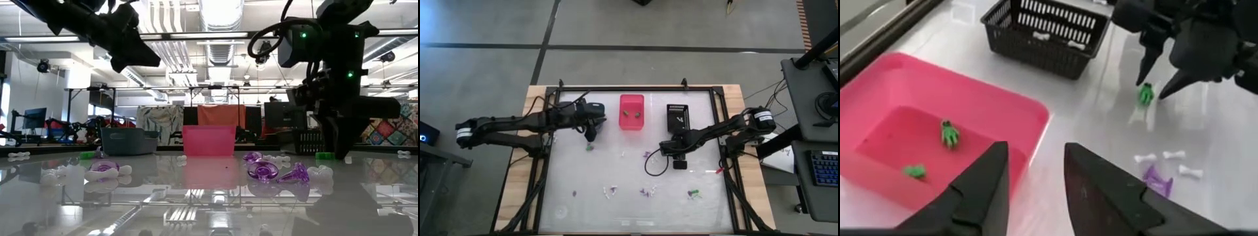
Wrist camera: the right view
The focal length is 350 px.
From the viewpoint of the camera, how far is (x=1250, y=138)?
447mm

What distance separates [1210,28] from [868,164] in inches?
13.02

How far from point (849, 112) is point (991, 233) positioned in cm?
30.1

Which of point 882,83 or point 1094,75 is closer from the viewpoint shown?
point 882,83

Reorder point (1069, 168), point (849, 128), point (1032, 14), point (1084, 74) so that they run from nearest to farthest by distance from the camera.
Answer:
point (1069, 168) < point (849, 128) < point (1084, 74) < point (1032, 14)

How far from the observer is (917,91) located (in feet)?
1.192

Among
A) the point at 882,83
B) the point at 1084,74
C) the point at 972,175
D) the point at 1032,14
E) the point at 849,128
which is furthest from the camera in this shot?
the point at 1032,14

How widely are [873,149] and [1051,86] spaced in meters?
0.227

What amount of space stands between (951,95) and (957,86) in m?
0.016

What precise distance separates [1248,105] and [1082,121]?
23.9cm

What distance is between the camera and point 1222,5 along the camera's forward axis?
0.344m

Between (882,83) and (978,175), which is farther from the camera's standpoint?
(882,83)

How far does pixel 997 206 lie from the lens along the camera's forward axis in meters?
0.072

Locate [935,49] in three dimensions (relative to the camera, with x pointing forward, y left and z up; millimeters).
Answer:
(463, 159, 95)

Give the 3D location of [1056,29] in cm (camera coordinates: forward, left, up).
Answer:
(52.0, -1.1, 13.4)

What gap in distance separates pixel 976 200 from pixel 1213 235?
0.040m

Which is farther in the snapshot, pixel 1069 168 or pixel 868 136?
pixel 868 136

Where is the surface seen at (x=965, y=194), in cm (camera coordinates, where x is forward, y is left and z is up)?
(6.9, 1.7, -1.6)

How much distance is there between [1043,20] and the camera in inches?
20.43

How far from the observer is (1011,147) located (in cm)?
36.8

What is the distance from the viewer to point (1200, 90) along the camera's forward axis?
49.8 cm

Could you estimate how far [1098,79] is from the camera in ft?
1.567

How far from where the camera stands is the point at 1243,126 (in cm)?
46.1
